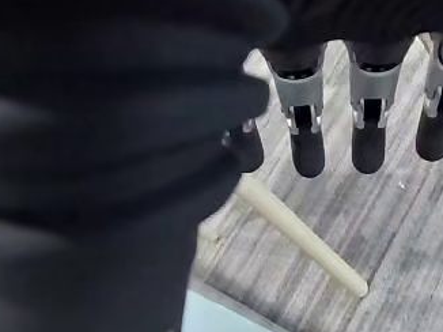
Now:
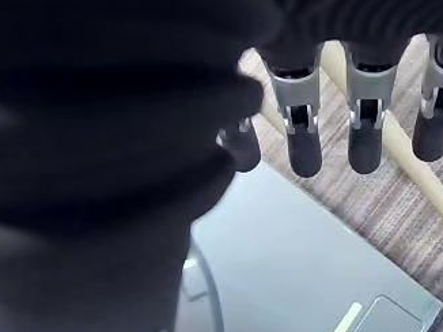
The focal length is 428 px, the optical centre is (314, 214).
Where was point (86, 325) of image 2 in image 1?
on the gripper
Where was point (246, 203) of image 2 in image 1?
hidden
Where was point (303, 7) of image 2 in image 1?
on the gripper
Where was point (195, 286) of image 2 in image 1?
out of view
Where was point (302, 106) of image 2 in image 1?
on the gripper
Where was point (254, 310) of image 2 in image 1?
out of view
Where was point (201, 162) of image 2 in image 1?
on the gripper
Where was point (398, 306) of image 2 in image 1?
out of view
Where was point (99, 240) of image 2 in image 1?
on the gripper
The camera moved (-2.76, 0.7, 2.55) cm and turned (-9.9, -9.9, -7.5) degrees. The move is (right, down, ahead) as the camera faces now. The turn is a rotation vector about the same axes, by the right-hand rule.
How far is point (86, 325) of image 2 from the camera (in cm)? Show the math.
In image 1: it moves with the camera, so can't triangulate
Estimated depth ≈ 6.8 cm
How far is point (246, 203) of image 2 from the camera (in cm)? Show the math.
In image 1: hidden, so can't triangulate
Estimated depth ≈ 29.8 cm
